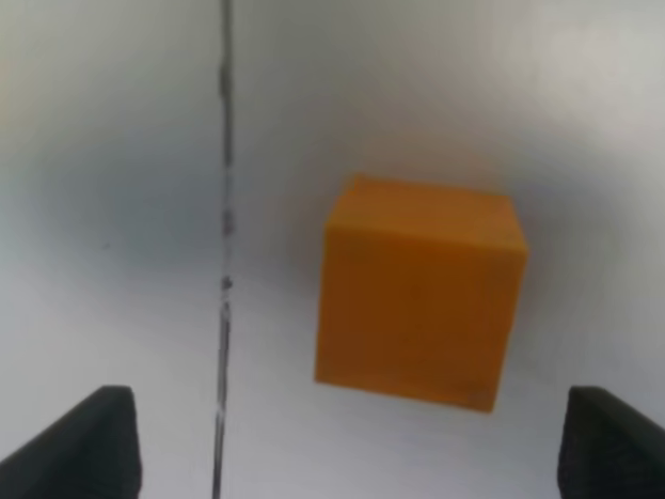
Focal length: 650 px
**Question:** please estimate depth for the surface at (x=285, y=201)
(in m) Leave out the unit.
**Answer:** 0.201

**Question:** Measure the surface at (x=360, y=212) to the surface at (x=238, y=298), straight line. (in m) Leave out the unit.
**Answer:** 0.069

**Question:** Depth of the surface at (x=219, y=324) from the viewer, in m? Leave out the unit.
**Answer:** 0.225

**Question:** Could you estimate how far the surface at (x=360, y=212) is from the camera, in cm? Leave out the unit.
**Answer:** 16.8

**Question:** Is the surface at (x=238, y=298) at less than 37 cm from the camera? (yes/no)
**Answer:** Yes.

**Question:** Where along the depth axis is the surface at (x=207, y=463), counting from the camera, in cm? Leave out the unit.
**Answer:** 25.5

